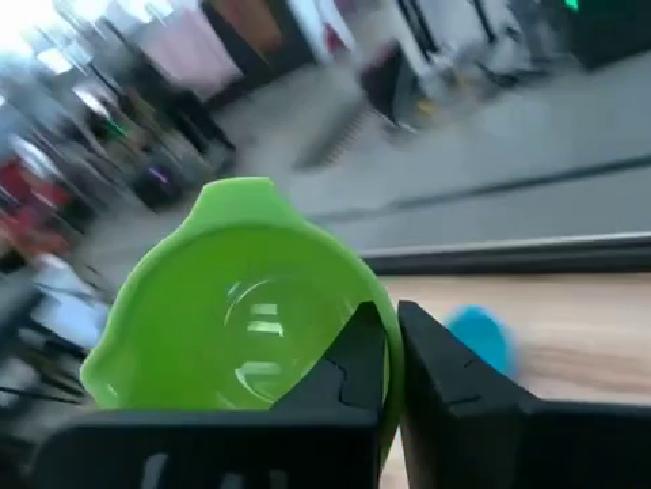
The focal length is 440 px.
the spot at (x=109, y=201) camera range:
480.8 cm
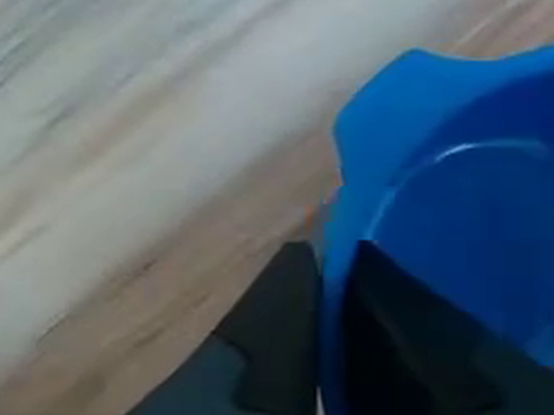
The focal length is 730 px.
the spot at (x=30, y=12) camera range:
14.8 cm
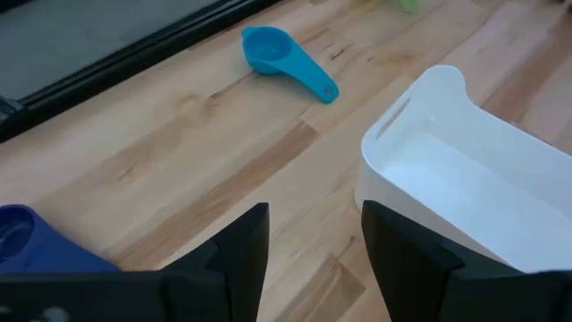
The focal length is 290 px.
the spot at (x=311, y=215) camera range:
28.4 cm
